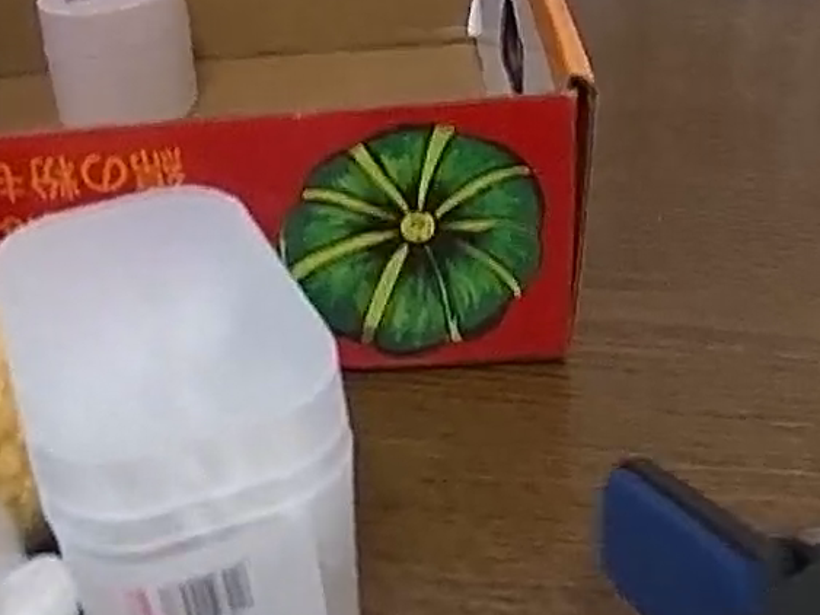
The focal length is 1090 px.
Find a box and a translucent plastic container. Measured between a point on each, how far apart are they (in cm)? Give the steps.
Box: pixel (428, 165), depth ≈ 23.1 cm
Translucent plastic container: pixel (178, 388), depth ≈ 13.7 cm
Offset across the image ≈ 5.6 cm
Depth offset = 23.1 − 13.7 = 9.4 cm
Total distance = √(offset across the image² + depth offset²) = √(5.6² + 9.4²) = 10.9 cm
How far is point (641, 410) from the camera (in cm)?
24.1
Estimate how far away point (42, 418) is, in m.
0.14
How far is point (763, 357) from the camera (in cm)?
25.1
